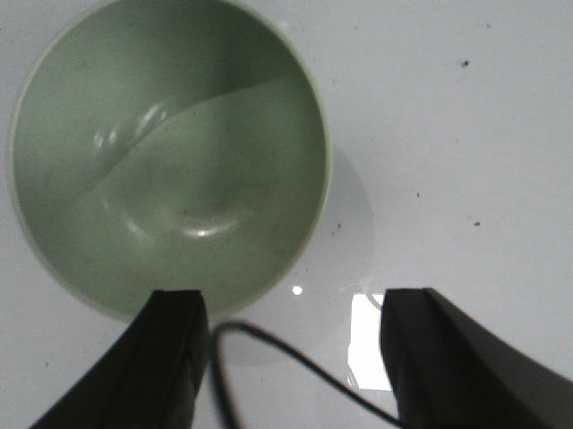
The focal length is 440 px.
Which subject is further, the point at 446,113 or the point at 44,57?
the point at 446,113

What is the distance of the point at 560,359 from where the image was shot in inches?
8.92

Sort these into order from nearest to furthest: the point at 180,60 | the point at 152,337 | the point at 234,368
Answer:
the point at 152,337, the point at 180,60, the point at 234,368

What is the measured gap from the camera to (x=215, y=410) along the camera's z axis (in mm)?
240

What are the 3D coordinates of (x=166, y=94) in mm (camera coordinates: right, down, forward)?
(-62, -59, 236)

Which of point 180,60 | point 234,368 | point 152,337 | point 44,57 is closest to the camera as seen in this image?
point 152,337

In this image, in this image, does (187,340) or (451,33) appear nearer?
(187,340)

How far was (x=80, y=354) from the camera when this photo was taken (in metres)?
0.245

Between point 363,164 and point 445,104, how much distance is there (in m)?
0.052

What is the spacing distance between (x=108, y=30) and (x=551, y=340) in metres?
0.261

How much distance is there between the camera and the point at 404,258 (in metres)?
0.232

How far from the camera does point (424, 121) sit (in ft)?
0.758

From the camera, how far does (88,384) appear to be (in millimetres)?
78

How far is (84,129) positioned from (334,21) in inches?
5.48

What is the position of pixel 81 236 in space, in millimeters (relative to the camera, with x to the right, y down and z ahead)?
(-95, 15, 209)

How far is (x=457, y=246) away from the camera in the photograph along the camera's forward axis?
23.0 cm

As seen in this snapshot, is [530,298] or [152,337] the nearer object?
[152,337]

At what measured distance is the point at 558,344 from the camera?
0.227 metres

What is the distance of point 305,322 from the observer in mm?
236

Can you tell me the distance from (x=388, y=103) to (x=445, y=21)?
5.1 cm

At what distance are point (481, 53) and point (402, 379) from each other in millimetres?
194

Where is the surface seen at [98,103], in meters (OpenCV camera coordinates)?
(-0.091, -0.050, 0.219)

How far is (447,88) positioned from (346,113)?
0.053m
